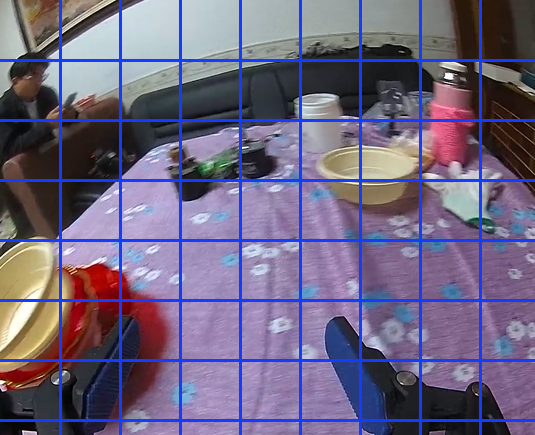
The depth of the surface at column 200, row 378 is 22 cm.
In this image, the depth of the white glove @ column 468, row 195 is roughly 34 cm.
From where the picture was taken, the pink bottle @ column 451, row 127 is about 40 cm away.
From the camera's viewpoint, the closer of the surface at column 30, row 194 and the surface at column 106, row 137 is the surface at column 30, row 194.
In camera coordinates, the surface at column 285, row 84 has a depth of 143 cm.
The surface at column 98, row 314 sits 24 cm from the camera.
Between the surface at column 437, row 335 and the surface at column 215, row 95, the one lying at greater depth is the surface at column 215, row 95.
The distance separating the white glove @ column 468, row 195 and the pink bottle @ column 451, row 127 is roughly 14 cm.
